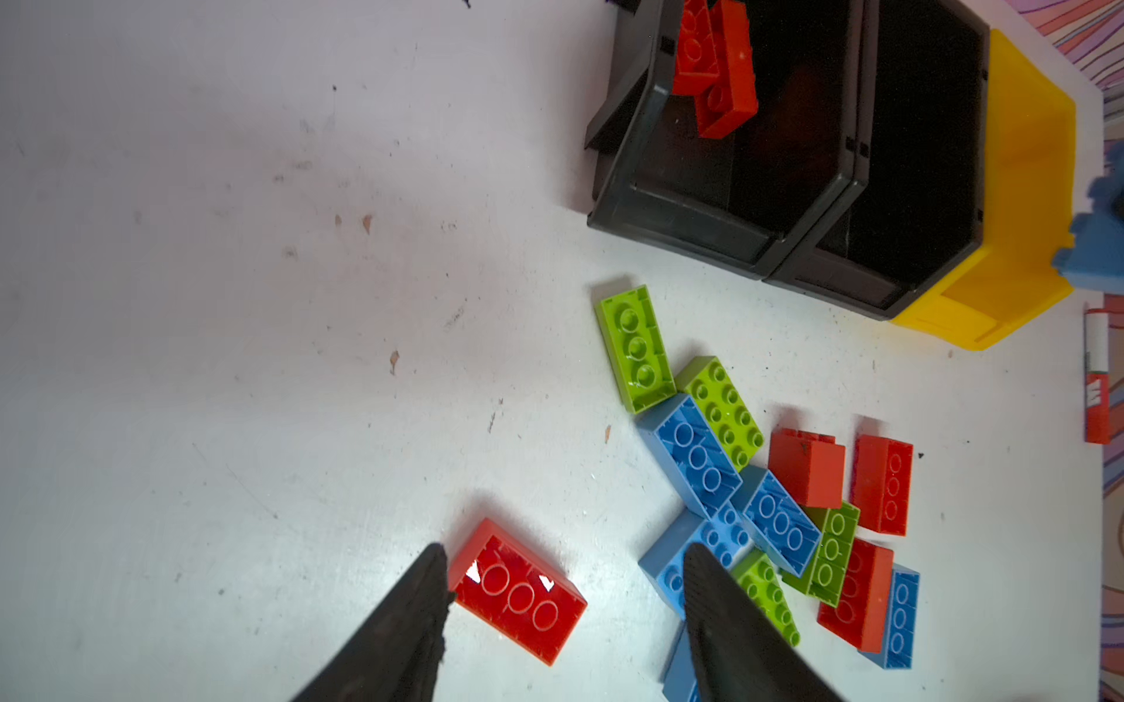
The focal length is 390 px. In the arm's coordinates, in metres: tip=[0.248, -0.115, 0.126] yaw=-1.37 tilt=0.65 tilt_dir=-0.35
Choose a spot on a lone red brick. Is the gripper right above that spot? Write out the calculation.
Lone red brick: pixel (520, 592)
Spot straight below the gripper: (474, 468)
Error right in the picture ≈ 0.019 m
Error up in the picture ≈ -0.053 m
Picture right, in the arm's axes = (cos(yaw), sin(yaw)) = (cos(-1.37), sin(-1.37)) = (0.199, -0.980)
Picture up, in the arm's axes = (-sin(yaw), cos(yaw)) = (0.980, 0.199)
Move = error right · picture right + error up · picture up = 0.019 · (0.199, -0.980) + (-0.053) · (0.980, 0.199) = (-0.048, -0.029) m
Target = tip + move = (0.248, -0.115) + (-0.048, -0.029) = (0.200, -0.144) m
Distance to move = √((-0.048)² + (-0.029)²) = 0.056 m
Lined up (within 0.02 m)? 0.056 ≥ 0.02, so no
